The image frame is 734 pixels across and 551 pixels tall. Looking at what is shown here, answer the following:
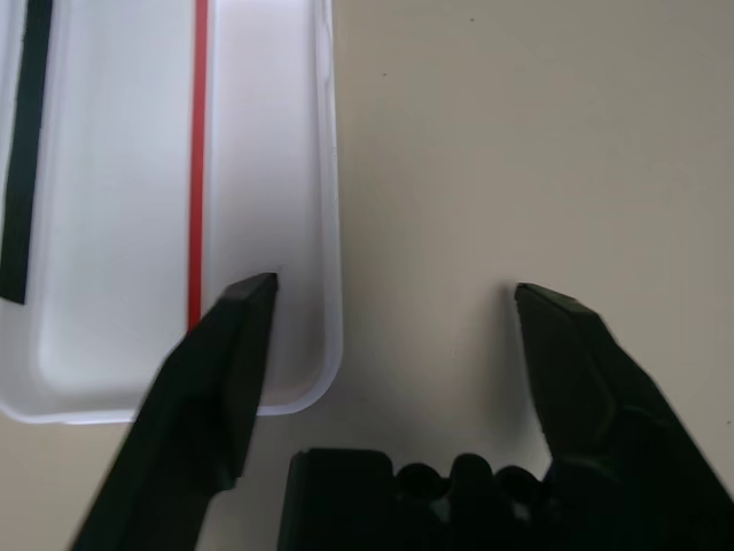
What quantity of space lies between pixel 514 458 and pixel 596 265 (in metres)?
0.06

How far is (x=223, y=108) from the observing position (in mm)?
139

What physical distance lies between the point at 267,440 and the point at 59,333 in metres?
0.07

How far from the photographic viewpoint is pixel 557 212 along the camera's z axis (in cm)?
13.0

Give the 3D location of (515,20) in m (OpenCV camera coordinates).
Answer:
(0.046, -0.081, 0.141)

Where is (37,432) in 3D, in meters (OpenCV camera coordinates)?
(-0.088, 0.041, 0.116)

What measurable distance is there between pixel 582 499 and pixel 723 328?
9.7cm

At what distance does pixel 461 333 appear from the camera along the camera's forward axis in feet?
0.40

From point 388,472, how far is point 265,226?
86 mm

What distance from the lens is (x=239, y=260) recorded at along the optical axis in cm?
13.0

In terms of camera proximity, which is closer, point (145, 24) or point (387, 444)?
point (387, 444)

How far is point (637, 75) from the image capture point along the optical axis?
139mm

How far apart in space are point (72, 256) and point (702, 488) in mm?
157

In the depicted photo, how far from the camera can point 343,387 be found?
12.1 cm

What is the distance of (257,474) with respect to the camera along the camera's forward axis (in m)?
0.12

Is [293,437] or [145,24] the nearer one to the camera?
[293,437]

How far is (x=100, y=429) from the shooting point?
0.384ft

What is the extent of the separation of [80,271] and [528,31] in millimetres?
155

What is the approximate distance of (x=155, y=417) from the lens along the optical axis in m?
0.07

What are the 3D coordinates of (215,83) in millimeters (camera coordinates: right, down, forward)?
(-49, -61, 141)
